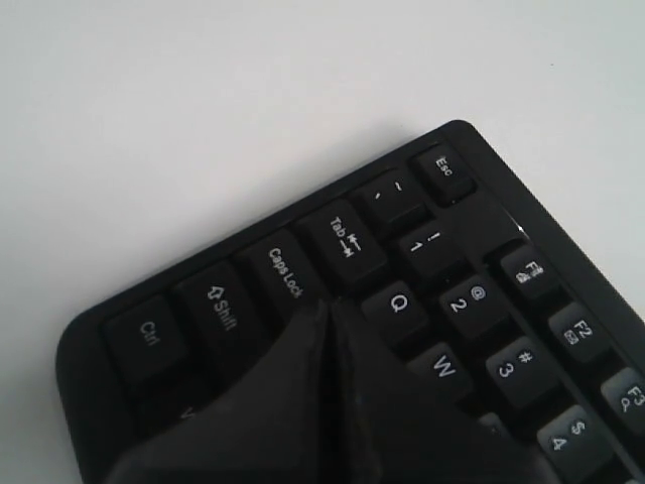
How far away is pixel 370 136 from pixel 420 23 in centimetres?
6.0

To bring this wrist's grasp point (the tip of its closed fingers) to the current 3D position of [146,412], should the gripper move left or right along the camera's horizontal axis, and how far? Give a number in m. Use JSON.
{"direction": "left", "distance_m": 0.044}

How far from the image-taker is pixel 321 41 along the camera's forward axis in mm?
194

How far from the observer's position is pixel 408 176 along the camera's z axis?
148 millimetres

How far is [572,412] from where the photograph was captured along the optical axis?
4.73 inches

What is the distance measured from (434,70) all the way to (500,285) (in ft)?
0.310

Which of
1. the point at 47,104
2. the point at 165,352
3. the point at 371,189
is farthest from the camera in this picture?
the point at 47,104

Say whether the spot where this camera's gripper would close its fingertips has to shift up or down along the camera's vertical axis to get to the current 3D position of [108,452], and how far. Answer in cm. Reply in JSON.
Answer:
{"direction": "down", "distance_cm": 2.1}

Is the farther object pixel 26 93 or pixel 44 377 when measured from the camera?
pixel 26 93

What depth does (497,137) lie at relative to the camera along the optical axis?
180 millimetres

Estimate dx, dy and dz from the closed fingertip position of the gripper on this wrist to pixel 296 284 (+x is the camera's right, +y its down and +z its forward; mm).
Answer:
(-8, -17, 12)

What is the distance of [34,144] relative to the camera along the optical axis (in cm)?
16.8

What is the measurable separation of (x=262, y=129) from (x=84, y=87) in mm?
66

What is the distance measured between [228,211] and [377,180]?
0.049 metres

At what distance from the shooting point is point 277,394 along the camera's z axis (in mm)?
73

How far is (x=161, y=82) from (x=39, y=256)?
74mm

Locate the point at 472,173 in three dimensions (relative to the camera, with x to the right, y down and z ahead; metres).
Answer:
(0.045, -0.014, 0.150)

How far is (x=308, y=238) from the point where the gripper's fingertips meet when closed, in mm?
35

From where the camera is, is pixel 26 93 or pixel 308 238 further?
pixel 26 93

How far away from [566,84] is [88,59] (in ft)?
0.591

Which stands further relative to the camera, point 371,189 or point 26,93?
point 26,93

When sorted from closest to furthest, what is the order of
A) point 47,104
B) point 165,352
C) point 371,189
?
point 165,352, point 371,189, point 47,104

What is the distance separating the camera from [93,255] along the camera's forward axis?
15.2cm

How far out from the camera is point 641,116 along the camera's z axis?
18.7 centimetres

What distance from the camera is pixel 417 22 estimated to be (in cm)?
20.2

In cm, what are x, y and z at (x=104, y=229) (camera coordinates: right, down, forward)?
(-6.8, 0.3, 15.6)

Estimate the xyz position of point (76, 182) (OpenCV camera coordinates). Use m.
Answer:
(-0.080, -0.013, 0.163)
